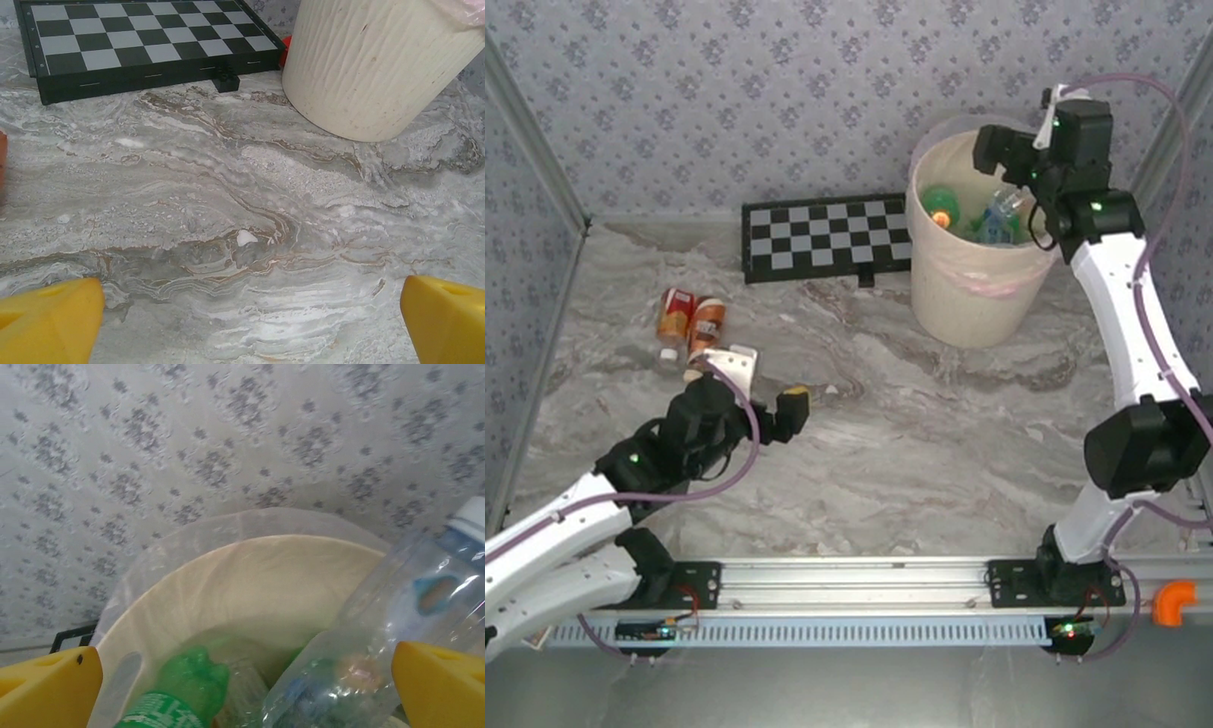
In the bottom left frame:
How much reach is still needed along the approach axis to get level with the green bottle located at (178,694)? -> 3.5 in
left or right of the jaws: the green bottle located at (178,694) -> Left
